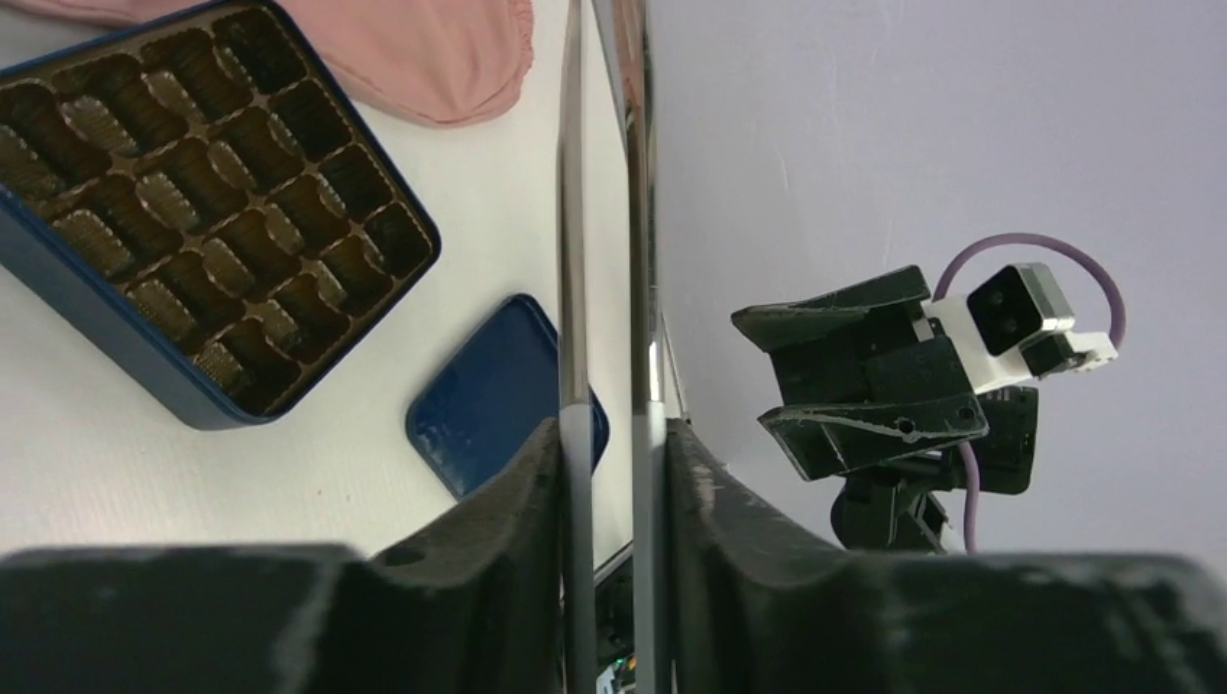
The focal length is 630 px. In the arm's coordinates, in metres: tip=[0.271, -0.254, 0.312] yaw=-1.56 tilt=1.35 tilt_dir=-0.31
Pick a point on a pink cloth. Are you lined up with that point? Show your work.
Pink cloth: pixel (427, 58)
Going straight down, the gripper lands at: (133, 492)
Offset right in the picture ≈ 0.117 m
Offset up in the picture ≈ 0.333 m
Picture right, in the arm's axes = (cos(yaw), sin(yaw)) = (cos(-1.56), sin(-1.56)) = (0.011, -1.000)
Picture up, in the arm's axes = (-sin(yaw), cos(yaw)) = (1.000, 0.011)
Move = offset right × picture right + offset up × picture up = 0.117 × (0.011, -1.000) + 0.333 × (1.000, 0.011) = (0.334, -0.113) m
Goal = tip + move = (0.271, -0.254) + (0.334, -0.113) = (0.605, -0.367) m
Distance to move = √(0.334² + (-0.113)²) = 0.353 m
Lined up (within 0.02 m)? 0.353 ≥ 0.02, so no
